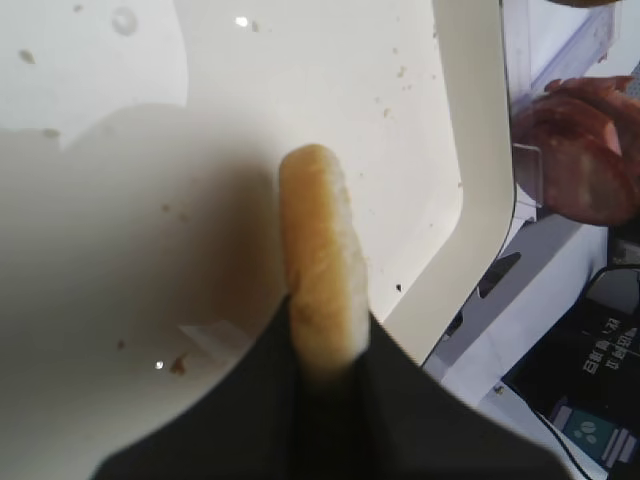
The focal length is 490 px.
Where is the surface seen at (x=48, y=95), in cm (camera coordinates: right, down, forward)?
(-5.8, -2.6, 10.6)

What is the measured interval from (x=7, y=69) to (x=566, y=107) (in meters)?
0.22

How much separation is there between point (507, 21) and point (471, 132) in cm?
5.2

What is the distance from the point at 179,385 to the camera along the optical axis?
0.15m

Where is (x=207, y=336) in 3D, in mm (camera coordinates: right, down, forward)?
(-36, 38, 156)

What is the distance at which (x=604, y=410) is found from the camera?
8.080 feet

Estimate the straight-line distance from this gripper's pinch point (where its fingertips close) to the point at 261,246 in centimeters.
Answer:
5.0

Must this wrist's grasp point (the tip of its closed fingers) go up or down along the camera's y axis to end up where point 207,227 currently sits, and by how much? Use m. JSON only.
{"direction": "up", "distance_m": 0.025}

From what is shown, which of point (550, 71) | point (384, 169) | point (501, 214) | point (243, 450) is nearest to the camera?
point (243, 450)

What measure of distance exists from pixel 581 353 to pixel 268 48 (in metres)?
2.97

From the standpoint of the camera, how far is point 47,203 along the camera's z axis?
0.364 feet

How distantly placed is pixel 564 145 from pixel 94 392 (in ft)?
0.70

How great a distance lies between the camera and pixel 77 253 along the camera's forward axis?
0.390 ft

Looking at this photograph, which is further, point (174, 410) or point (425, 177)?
point (425, 177)

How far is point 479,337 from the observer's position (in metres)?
0.47

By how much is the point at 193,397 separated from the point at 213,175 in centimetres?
7.3

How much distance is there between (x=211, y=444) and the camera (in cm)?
5.9

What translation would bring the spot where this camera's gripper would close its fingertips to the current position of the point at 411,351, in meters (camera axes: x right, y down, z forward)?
(0.041, 0.034, 0.106)

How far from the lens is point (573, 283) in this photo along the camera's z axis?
0.44 metres

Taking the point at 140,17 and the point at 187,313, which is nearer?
the point at 140,17

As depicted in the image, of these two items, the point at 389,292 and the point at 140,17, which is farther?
the point at 389,292

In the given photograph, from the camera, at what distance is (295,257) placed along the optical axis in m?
0.10

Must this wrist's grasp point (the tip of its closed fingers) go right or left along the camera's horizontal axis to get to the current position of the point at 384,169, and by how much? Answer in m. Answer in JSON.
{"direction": "right", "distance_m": 0.025}

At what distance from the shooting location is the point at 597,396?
2.51 metres

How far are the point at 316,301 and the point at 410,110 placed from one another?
0.13m

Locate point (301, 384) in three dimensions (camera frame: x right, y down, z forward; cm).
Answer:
(-0.4, 3.1, 9.1)

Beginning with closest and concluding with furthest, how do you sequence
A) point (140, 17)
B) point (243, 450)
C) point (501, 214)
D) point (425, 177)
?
point (243, 450)
point (140, 17)
point (425, 177)
point (501, 214)
